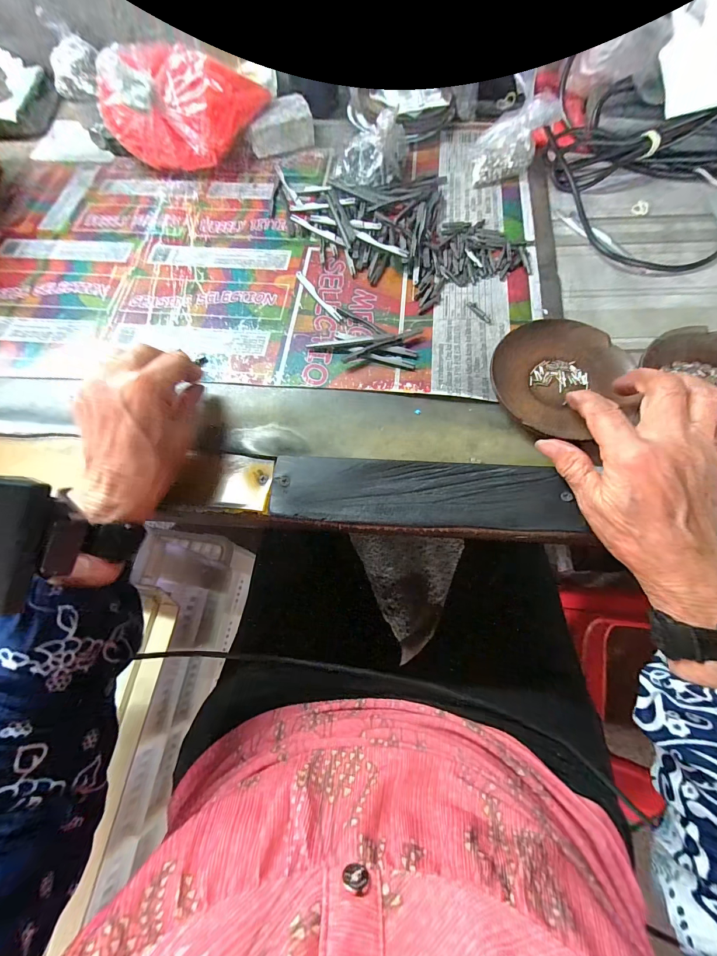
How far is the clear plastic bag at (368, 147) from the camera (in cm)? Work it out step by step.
Edges: (382, 110), (382, 186)
Actual size ≈ 8.4 cm
Apparent size = 186 − 110 = 76 px
Focal length ≈ 350 px
Distance = focal length × actual size ÷ apparent size = 350 × 8.4 ÷ 76 = 38.7 cm
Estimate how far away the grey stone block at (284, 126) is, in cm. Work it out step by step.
Edges: (246, 137), (313, 118)
Actual size ≈ 8.6 cm
Apparent size = √((313 − 246)² + (137 − 118)²) = 70 px
Distance = focal length × actual size ÷ apparent size = 350 × 8.6 ÷ 70 = 43.0 cm
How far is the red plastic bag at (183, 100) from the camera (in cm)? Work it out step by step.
Edges: (96, 100), (271, 100)
Actual size ≈ 20.6 cm
Apparent size = 271 − 96 = 175 px
Distance = focal length × actual size ÷ apparent size = 350 × 20.6 ÷ 175 = 41.2 cm
